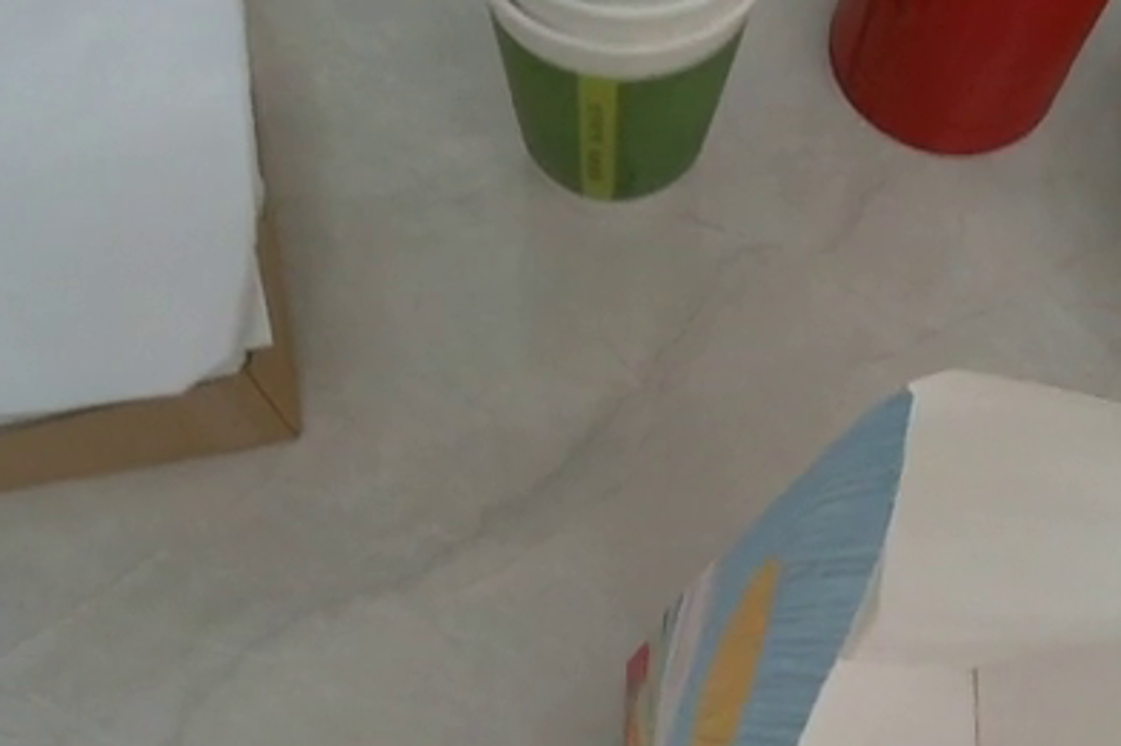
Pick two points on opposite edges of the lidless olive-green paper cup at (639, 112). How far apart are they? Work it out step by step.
True span ≈ 6.4 cm
Endpoints: (517, 109), (714, 114)
Span in the image = √((714 − 517)² + (114 − 109)²) = 197 px
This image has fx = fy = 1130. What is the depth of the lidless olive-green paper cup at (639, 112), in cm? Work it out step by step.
Distance = focal length × true span ÷ span in the image = 1130 × 6.4 ÷ 197 = 36.7 cm
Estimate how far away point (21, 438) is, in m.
0.320
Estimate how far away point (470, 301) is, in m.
0.393
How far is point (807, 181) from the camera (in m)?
0.416
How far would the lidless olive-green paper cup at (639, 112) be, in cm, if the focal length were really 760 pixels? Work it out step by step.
Distance = focal length × true span ÷ span in the image = 760 × 6.4 ÷ 197 = 24.7 cm
